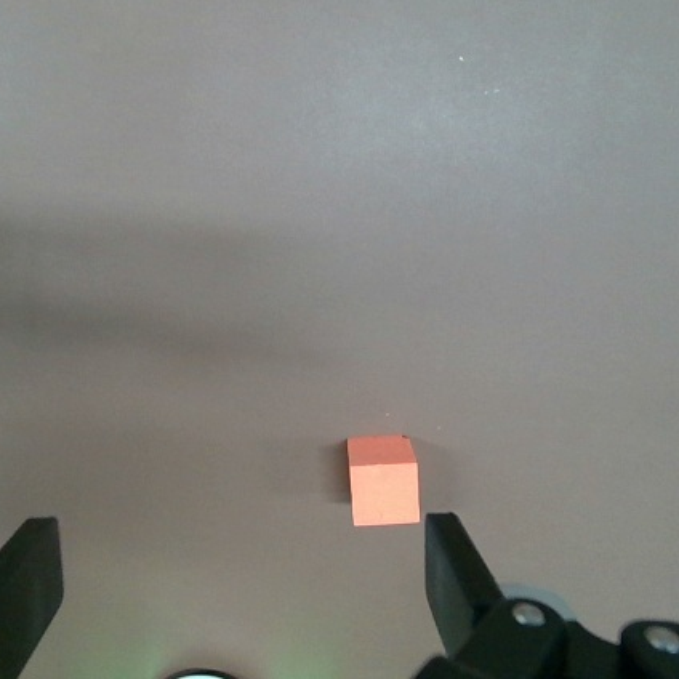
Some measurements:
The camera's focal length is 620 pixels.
The gap between the jaw tips and the orange cube is about 41.4 centimeters.
